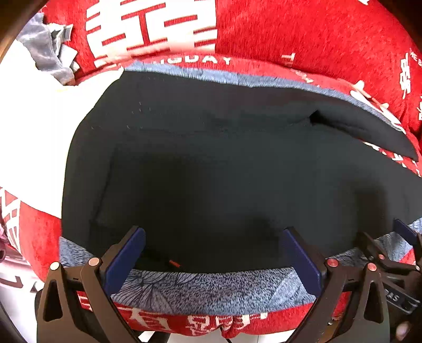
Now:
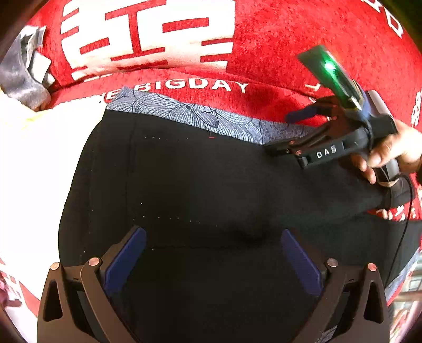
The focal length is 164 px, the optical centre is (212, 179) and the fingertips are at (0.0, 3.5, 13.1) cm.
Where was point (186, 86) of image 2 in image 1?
[183, 61]
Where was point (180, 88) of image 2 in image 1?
[177, 62]
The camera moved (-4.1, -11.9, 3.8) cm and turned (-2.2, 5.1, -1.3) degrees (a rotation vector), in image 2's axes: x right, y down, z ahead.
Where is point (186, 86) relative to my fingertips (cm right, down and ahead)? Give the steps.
In image 1: (183, 61)
Lens distortion: too large to triangulate
Depth ≈ 22.9 cm
Right of the camera ≈ -4.1 cm
Down from the camera ≈ -14.7 cm
Offset = (right, down, depth) - fingertips = (-4.1, -14.7, 22.9) - (0.0, 3.5, 13.1) = (-4.1, -18.2, 9.8) cm
Would closing now pinch that exact spot? no
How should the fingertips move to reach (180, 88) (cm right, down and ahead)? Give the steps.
In image 1: (177, 62)
Lens distortion: too large to triangulate
Depth ≈ 22.7 cm
Right of the camera ≈ -5.1 cm
Down from the camera ≈ -14.3 cm
Offset = (right, down, depth) - fingertips = (-5.1, -14.3, 22.7) - (0.0, 3.5, 13.1) = (-5.1, -17.8, 9.6) cm
Would closing now pinch that exact spot? no
